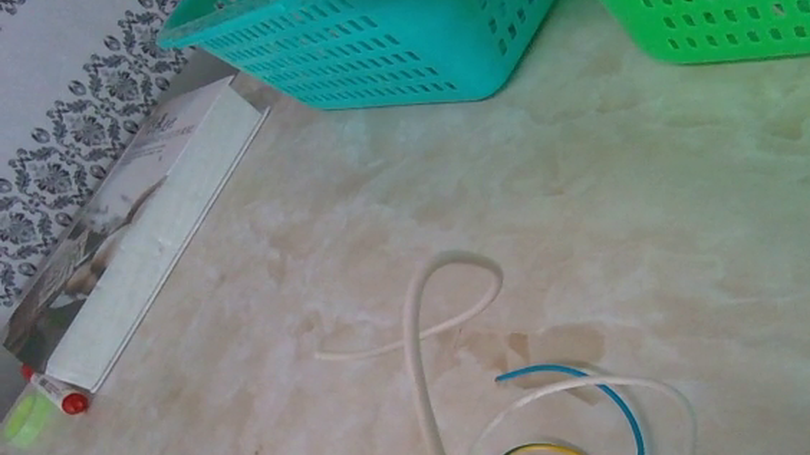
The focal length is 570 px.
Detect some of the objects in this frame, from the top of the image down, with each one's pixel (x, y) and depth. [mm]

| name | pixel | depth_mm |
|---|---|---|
| red white marker | [68, 399] | 398 |
| green tape roll | [28, 418] | 437 |

